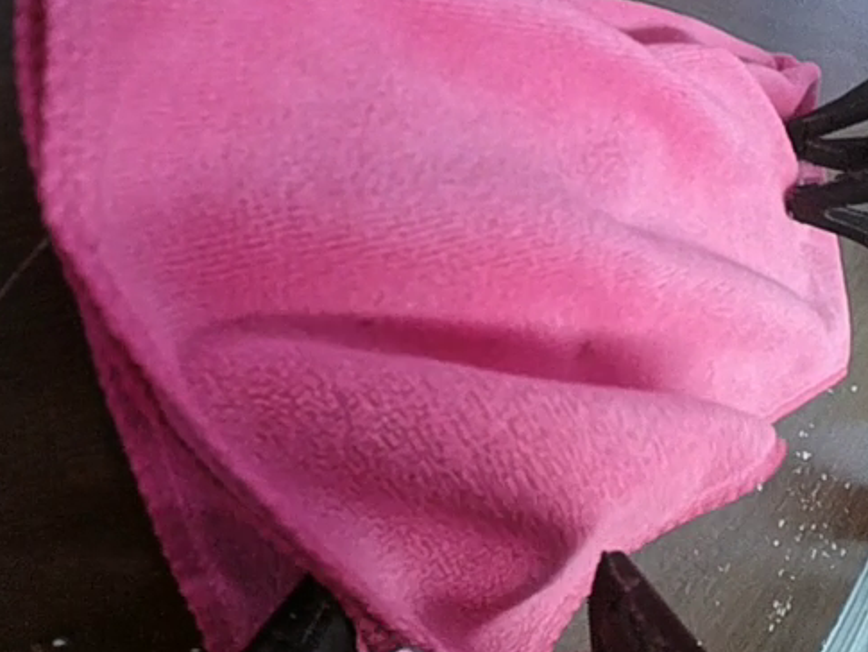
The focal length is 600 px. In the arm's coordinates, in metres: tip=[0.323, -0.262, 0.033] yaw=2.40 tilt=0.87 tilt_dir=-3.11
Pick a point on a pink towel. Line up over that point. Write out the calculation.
Pink towel: at (417, 273)
Spot straight below the gripper: (474, 583)
Offset right in the image ~ -0.007 m
Offset up in the image ~ 0.053 m
Image right, in the arm's axes = (cos(yaw), sin(yaw)) = (cos(2.40), sin(2.40)) = (-0.737, 0.675)
Image up, in the arm's axes = (-sin(yaw), cos(yaw)) = (-0.675, -0.737)
Move = offset right * image right + offset up * image up = -0.007 * (-0.737, 0.675) + 0.053 * (-0.675, -0.737) = (-0.031, -0.044) m
New position = tip + move = (0.323, -0.262) + (-0.031, -0.044) = (0.292, -0.306) m
Length of the move = sqrt((-0.031)**2 + (-0.044)**2) = 0.054 m
Lined up already (within 0.02 m)? 0.054 >= 0.02, so no
